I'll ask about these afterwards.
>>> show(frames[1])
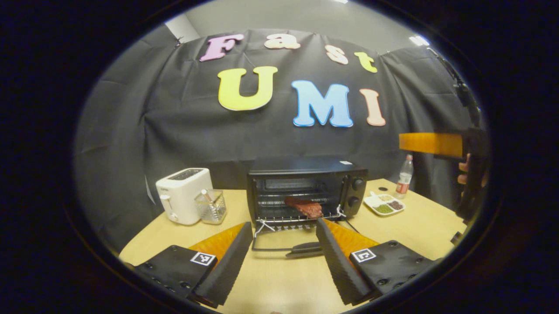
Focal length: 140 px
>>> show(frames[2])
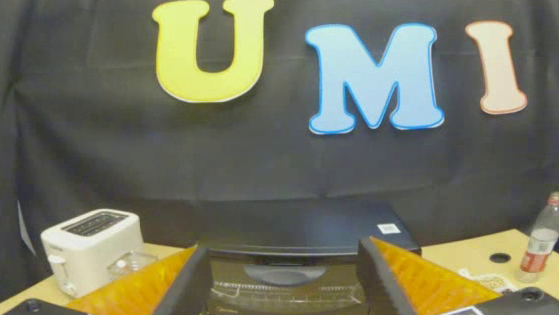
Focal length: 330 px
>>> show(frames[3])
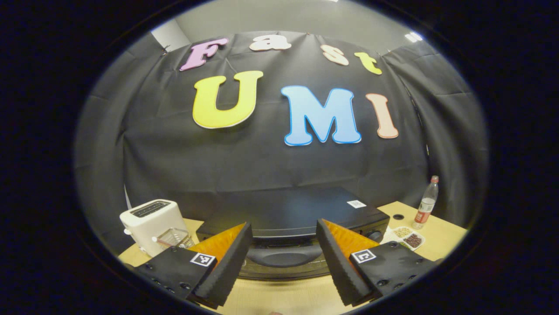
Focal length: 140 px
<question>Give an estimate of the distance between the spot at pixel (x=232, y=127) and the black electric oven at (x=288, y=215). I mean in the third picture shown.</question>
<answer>443 mm.</answer>
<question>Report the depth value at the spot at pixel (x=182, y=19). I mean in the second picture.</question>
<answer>799 mm.</answer>
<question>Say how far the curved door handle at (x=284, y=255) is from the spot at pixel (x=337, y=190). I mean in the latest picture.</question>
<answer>288 mm.</answer>
